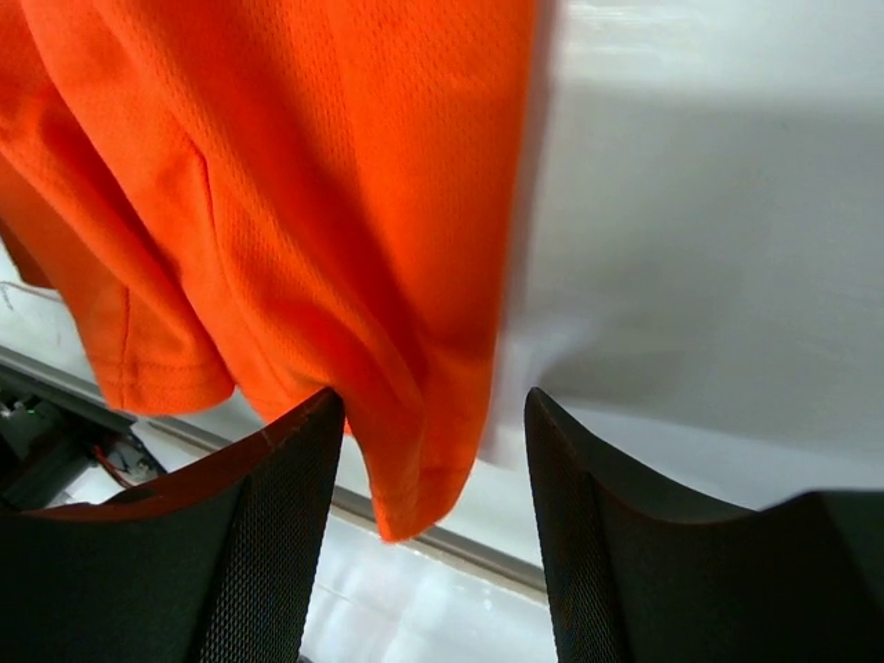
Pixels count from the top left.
### Sideways move to line up with the orange t-shirt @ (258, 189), please. In cm, please.
left 3.5

### Forward gap along the tool axis between gripper tips and the orange t-shirt? In cm, please. Digits only.
1.3

